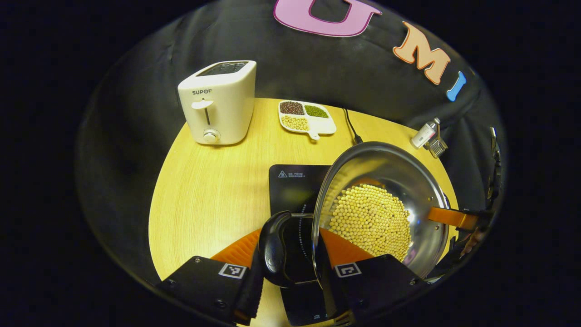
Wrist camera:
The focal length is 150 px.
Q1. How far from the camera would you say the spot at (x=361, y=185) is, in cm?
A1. Approx. 21.4 cm.

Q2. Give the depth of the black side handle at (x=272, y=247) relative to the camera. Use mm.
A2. Approx. 89 mm.

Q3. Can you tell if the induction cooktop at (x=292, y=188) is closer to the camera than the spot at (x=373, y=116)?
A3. Yes.

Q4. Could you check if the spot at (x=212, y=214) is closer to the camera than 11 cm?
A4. No.

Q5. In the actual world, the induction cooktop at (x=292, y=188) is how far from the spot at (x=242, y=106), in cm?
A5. Approx. 17.7 cm.

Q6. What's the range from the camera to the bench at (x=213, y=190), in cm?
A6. Approx. 21.9 cm.

